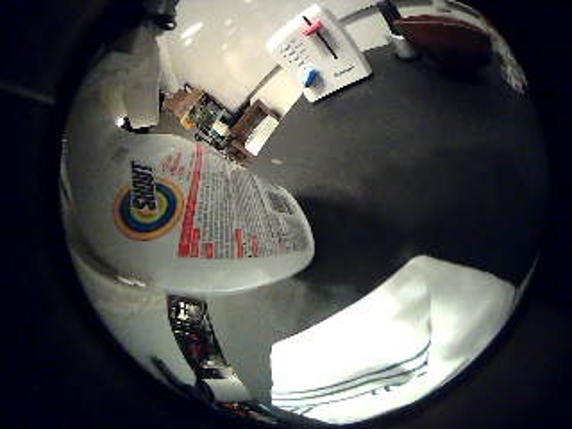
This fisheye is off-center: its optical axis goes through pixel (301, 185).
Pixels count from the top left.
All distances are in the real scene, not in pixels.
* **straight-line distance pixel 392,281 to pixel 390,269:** 1.1 cm
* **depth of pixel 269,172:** 27.6 cm
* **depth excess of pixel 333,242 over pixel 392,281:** 5.1 cm
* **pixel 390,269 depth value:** 7.7 cm
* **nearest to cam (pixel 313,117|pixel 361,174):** pixel 361,174
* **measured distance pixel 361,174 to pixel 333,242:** 7.5 cm
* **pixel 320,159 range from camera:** 19.1 cm
